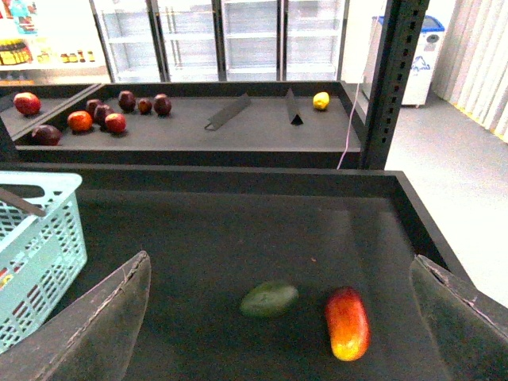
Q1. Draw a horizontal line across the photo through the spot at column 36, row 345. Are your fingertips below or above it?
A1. above

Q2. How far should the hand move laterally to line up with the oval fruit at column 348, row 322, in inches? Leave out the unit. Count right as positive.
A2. 5.1

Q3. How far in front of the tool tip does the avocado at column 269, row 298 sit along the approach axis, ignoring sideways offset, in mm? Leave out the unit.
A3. 279

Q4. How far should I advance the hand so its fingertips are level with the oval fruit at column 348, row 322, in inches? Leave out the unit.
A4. 9.0

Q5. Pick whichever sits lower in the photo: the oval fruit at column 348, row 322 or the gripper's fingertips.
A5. the oval fruit at column 348, row 322

